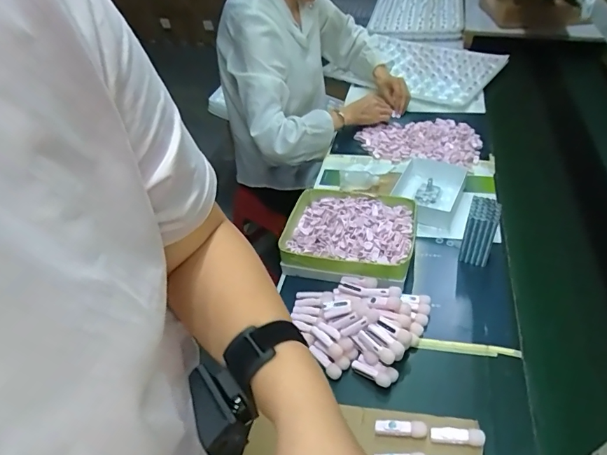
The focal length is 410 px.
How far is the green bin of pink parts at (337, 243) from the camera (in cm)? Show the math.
Edge pixels: (282, 231), (415, 245)
Actual size parallel to the image plane ≈ 25.0 cm
Size in pixels = sqrt((415 - 282)^2 + (245 - 231)^2) = 134 px
Distance = focal length * actual size / size in pixels = 410 * 25.0 / 134 = 76.5 cm
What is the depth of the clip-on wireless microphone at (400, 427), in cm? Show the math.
Edge pixels: (374, 428), (427, 429)
Actual size parallel to the image plane ≈ 6.7 cm
Size in pixels = sqrt((427 - 374)^2 + (429 - 428)^2) = 53 px
Distance = focal length * actual size / size in pixels = 410 * 6.7 / 53 = 51.8 cm
